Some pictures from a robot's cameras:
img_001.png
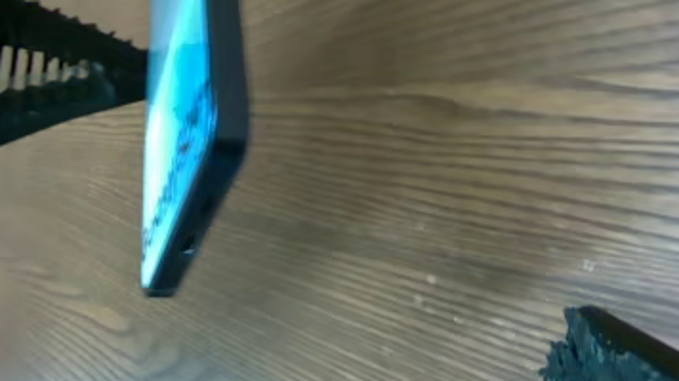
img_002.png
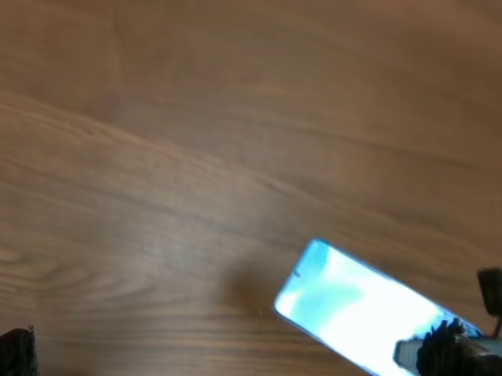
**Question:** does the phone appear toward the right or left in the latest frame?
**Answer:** right

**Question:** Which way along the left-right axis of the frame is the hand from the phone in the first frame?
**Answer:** right

